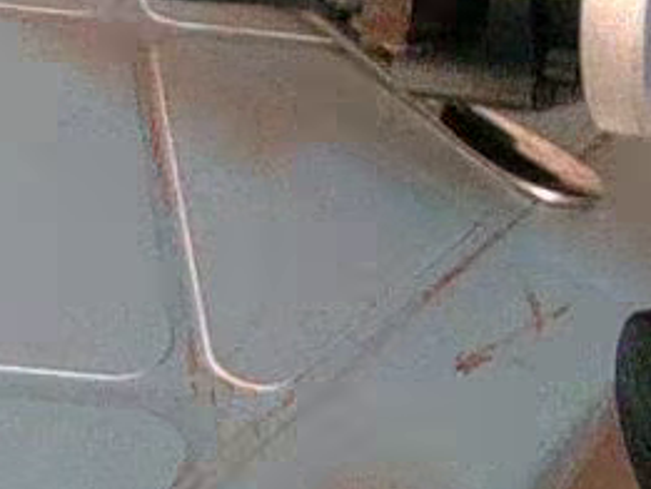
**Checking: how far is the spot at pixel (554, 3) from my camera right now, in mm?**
It's roughly 165mm from the lens.

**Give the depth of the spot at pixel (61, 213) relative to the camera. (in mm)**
Its depth is about 178mm.

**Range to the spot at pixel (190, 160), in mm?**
That's 194mm.

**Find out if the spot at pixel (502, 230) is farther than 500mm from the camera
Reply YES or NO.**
NO

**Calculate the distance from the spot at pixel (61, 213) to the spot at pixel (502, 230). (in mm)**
About 81mm.

